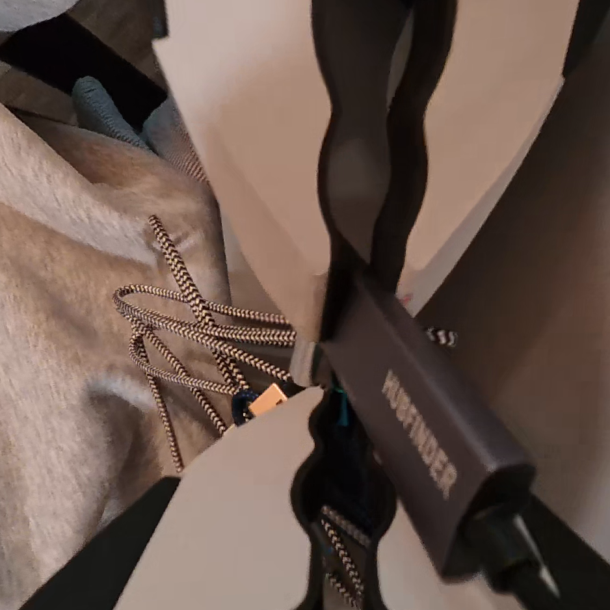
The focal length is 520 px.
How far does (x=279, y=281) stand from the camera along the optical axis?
0.10 m

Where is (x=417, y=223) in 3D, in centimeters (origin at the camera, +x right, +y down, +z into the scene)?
(2.0, -1.3, 9.7)

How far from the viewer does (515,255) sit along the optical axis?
0.14m

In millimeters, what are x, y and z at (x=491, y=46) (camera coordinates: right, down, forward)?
(30, -38, 91)

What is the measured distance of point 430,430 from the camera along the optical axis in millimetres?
70

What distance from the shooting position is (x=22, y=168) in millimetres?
263

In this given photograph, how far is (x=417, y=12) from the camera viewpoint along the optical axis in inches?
3.99

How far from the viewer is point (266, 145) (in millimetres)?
91

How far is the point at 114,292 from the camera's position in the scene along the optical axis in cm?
26.9

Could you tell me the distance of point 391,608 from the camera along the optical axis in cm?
6.4

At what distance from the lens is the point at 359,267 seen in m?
0.10
